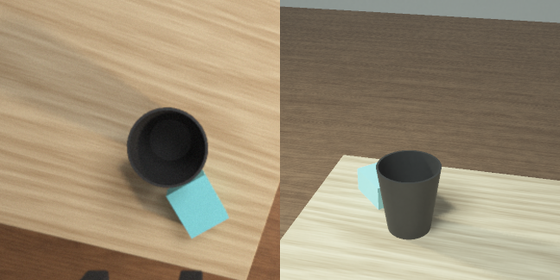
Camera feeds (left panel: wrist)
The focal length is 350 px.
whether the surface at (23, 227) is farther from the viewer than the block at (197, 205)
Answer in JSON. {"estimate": true}
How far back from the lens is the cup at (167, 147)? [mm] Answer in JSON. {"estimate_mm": 470}
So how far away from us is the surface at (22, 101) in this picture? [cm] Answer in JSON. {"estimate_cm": 48.9}
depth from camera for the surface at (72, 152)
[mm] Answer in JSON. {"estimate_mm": 489}
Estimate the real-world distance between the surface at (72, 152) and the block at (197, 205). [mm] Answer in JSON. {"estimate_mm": 178}
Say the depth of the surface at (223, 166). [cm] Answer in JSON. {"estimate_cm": 46.7}
